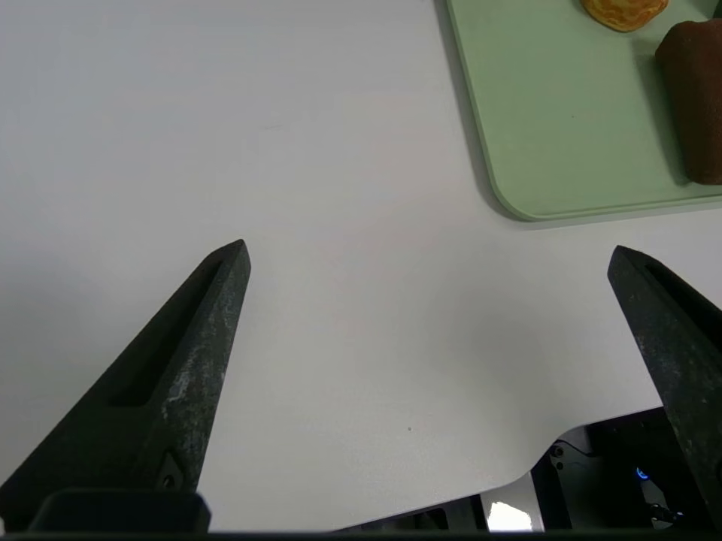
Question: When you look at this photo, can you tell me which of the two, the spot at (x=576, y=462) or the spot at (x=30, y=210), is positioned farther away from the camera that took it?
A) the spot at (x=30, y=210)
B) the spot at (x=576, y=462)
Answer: B) the spot at (x=576, y=462)

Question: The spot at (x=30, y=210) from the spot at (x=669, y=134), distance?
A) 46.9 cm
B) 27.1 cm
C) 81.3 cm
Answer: A) 46.9 cm

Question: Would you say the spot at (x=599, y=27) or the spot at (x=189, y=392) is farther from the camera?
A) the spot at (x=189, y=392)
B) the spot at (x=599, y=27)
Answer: B) the spot at (x=599, y=27)

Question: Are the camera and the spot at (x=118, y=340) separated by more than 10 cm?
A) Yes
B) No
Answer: A) Yes

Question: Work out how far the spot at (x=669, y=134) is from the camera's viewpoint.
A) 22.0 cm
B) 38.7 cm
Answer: B) 38.7 cm

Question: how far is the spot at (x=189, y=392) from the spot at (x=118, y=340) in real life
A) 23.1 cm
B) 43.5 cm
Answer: A) 23.1 cm

